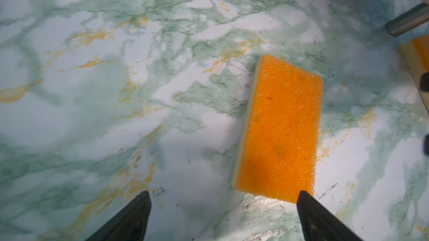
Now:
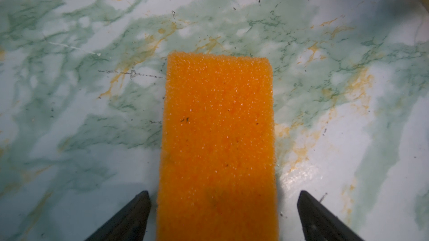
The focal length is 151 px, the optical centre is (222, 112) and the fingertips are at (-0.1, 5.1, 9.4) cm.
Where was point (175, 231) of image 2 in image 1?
[255, 164]
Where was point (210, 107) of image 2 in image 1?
[285, 96]
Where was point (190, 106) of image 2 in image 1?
[273, 91]
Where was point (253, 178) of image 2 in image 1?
[304, 147]
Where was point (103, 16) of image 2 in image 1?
[215, 18]
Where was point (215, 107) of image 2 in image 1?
[287, 97]
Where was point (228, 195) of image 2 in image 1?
[287, 153]
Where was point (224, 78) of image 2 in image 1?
[295, 81]
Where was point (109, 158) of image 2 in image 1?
[204, 115]
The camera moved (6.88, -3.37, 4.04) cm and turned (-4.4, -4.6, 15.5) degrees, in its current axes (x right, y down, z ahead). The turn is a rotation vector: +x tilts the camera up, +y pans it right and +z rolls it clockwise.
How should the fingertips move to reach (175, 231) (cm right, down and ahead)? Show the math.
In image 1: (255, 164)
Lens distortion: small
With the camera's turn undone = (255, 164) rotated by (4.4, 4.6, -15.5) degrees = (278, 140)
Shift in x = 278 - 175 = 103 px
Pixels from centre = 278 - 222 = 56 px
Depth = (focal length * move right - pixels from centre * move ahead) / shift = (151 * 6.88 - 56 * 4.04) / 103 = (1038.88 - 226.24) / 103 = 812.64 / 103 = 7.9 cm
Right of the camera ~ -2.5 cm
Down from the camera ~ 5.8 cm
From the fingertips = (right, down, depth) - fingertips = (-2.5, 5.8, 7.9) - (-0.1, 5.1, 9.4) = (-2.4, 0.7, -1.5) cm
Would the fingertips close on that exact spot? maybe
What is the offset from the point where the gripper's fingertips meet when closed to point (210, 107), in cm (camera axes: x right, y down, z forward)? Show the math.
In image 1: (285, 96)
Lens distortion: small
With the camera's turn undone = (285, 96) rotated by (4.4, 4.6, -15.5) degrees = (292, 65)
Shift in x = 292 - 210 = 82 px
Pixels from centre = 292 - 222 = 70 px
Depth = (focal length * move right - pixels from centre * move ahead) / shift = (151 * 6.88 - 70 * 4.04) / 82 = (1038.88 - 282.8) / 82 = 756.08 / 82 = 9.2 cm
Right of the camera = (x - centre x) * depth / focal length = (210 - 222) * 9.2 / 151 = -0.7 cm
Down from the camera = (y - centre y) * depth / focal length = (107 - 112) * 9.2 / 151 = -0.3 cm
From the fingertips = (right, down, depth) - fingertips = (-0.7, -0.3, 9.2) - (-0.1, 5.1, 9.4) = (-0.6, -5.4, -0.2) cm
Would the fingertips close on that exact spot? no
